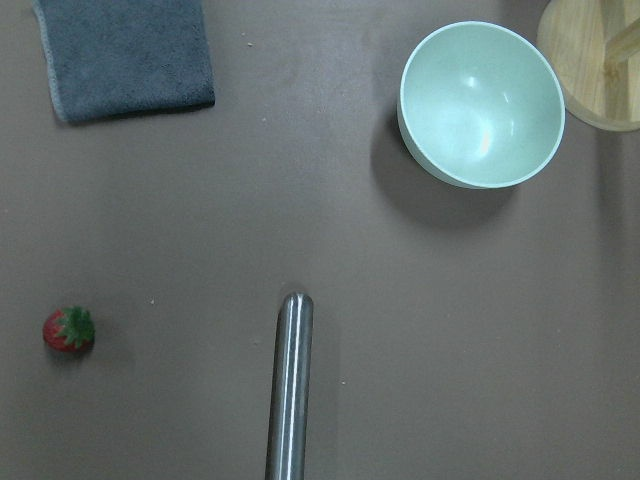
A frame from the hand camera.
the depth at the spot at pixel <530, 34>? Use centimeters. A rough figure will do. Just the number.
43
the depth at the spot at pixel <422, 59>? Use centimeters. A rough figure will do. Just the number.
36
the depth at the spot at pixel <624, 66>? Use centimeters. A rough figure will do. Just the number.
43
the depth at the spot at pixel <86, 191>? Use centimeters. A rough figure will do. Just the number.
36
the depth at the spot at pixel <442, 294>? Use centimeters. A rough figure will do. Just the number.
38
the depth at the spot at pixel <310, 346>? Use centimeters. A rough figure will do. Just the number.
35
